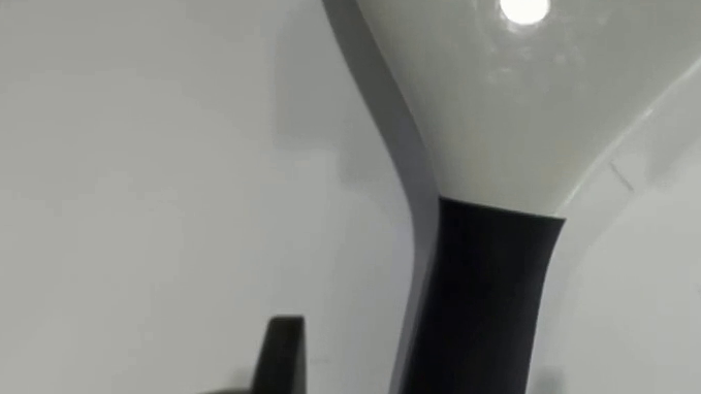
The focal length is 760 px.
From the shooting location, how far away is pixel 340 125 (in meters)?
0.242

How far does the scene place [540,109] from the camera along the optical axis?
0.726 ft

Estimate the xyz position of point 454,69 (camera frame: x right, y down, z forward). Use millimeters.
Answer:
(30, -36, 222)

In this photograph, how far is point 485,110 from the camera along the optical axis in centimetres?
22.1

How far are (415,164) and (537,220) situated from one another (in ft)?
0.147

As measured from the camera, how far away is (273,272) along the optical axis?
0.795 feet

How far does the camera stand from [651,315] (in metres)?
0.246

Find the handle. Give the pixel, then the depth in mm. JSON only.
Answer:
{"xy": [487, 309], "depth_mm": 218}

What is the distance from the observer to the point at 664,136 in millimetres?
245

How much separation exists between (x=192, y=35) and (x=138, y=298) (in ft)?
0.276

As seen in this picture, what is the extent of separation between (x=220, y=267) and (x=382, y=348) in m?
0.058

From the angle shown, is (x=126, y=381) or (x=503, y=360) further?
(x=126, y=381)

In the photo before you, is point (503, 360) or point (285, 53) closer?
point (503, 360)

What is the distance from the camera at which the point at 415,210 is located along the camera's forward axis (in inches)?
9.58

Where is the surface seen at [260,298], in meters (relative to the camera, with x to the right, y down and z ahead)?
(-0.029, 0.033, 0.242)

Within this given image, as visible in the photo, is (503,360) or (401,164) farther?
(401,164)

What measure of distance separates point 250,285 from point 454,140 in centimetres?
7.9

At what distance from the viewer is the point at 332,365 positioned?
0.243 meters
